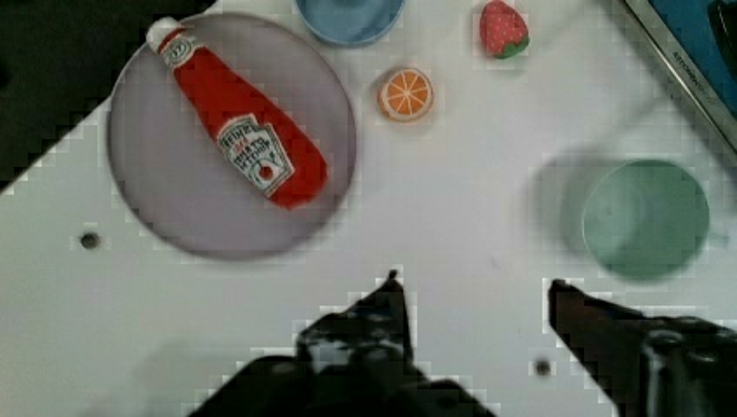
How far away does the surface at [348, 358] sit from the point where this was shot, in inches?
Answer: approximately 4.3 inches
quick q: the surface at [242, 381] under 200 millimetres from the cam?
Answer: yes
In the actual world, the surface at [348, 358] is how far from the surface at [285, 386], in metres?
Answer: approximately 0.015 metres
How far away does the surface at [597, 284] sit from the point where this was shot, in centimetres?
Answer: approximately 56.6 centimetres
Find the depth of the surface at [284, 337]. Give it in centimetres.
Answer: approximately 56.2 centimetres
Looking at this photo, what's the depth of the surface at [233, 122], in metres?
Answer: approximately 0.505 metres
